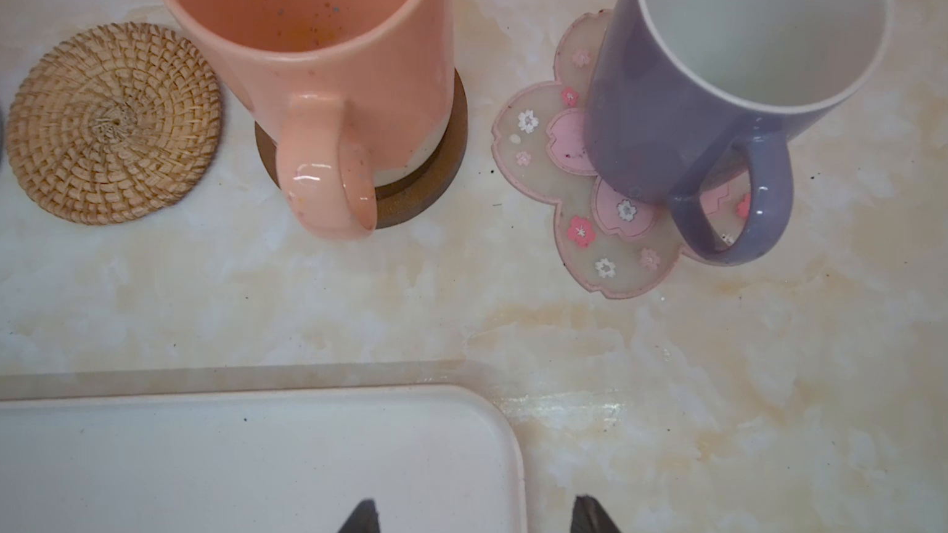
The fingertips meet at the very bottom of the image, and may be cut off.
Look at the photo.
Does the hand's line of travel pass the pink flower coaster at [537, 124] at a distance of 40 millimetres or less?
Nope
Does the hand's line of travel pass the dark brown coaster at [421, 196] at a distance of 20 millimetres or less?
Nope
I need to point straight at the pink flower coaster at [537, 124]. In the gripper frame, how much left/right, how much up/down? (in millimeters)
34 millimetres to the right, 63 millimetres up
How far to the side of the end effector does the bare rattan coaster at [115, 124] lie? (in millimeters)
190 millimetres to the left
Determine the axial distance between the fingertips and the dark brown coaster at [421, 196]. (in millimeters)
142 millimetres
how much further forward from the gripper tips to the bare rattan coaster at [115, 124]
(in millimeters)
168 millimetres
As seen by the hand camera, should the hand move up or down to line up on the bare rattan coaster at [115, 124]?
Up
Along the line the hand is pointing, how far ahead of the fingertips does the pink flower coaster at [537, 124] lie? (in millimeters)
178 millimetres
